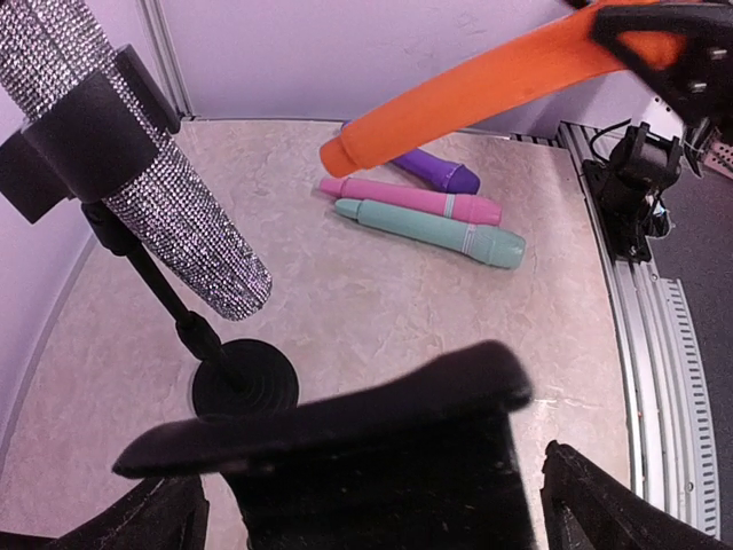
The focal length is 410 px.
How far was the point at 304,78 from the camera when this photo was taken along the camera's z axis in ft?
2.15

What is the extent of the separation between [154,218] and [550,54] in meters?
0.18

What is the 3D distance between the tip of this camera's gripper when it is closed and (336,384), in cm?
30.3

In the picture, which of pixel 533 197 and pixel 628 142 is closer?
pixel 628 142

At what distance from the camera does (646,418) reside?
1.155 feet

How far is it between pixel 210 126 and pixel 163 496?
689 mm

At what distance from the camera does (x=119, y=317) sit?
1.414 feet

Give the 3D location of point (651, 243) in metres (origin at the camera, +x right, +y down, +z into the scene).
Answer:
(0.411, -0.047, 0.487)

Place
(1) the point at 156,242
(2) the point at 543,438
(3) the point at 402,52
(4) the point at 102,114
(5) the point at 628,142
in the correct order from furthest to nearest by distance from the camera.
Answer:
1. (3) the point at 402,52
2. (5) the point at 628,142
3. (2) the point at 543,438
4. (1) the point at 156,242
5. (4) the point at 102,114

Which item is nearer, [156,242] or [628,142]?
[156,242]

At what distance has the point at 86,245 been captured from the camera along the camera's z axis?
504 millimetres

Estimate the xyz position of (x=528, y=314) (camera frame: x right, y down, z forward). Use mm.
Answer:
(181, 43, 432)

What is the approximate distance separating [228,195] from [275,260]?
0.14m

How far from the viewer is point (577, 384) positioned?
383mm

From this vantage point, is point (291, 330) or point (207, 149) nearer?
point (291, 330)

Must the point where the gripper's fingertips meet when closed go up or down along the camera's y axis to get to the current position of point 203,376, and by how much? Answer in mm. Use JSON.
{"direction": "down", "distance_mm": 50}

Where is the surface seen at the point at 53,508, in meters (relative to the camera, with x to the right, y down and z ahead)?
(-0.342, 0.252, 0.294)

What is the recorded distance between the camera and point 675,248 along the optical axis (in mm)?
483

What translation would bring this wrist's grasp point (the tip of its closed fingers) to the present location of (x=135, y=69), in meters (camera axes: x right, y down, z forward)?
(-0.083, -0.123, 0.019)

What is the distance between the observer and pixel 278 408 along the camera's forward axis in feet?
1.19

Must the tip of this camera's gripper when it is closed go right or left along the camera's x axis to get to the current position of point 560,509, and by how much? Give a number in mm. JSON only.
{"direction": "right", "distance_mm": 47}

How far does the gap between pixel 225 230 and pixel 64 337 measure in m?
0.41

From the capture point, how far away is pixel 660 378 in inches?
14.81

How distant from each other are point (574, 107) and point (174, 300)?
71.2cm

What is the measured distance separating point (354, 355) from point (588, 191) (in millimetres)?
431

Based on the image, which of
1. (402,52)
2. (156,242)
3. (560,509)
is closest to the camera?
(560,509)

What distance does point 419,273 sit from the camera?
1.524ft
